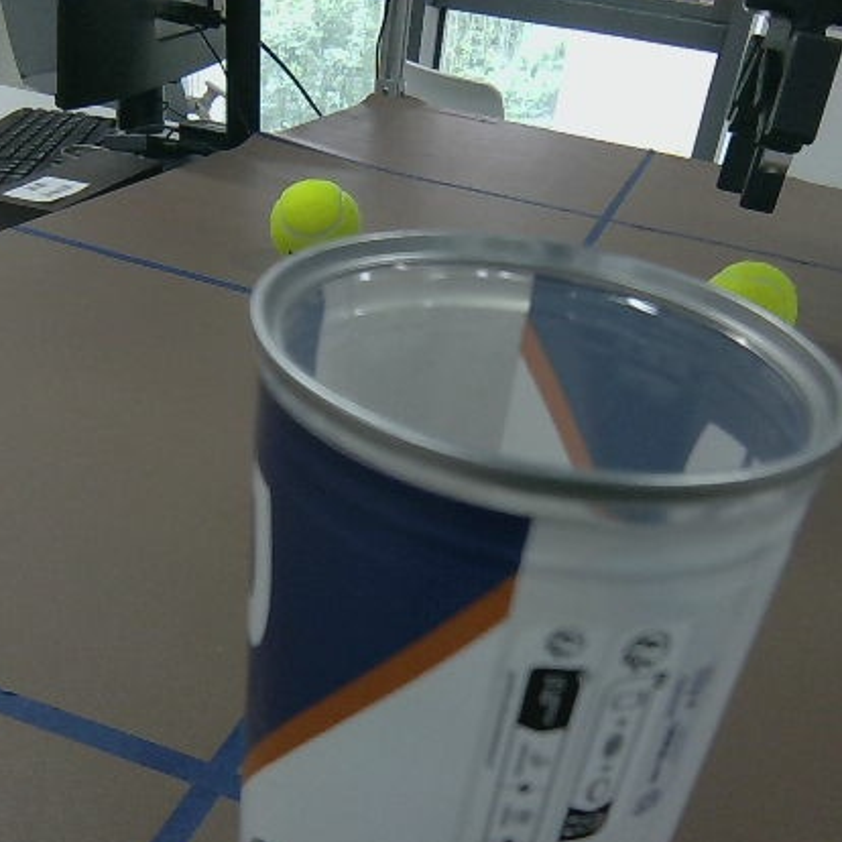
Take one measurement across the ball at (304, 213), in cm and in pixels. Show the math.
True size ≈ 6.5 cm
Endpoints: (271, 224), (353, 199)
Size in pixels = √((353 - 271)² + (224 - 199)²) = 86 px
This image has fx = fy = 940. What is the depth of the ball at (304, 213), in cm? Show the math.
Depth = focal length · true size / size in pixels = 940 · 6.5 / 86 = 71.0 cm
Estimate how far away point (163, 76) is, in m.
1.103
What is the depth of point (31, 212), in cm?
88.3
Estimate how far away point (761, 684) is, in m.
0.395
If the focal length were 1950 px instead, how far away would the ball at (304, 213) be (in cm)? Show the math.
Depth = focal length · true size / size in pixels = 1950 · 6.5 / 86 = 147.4 cm
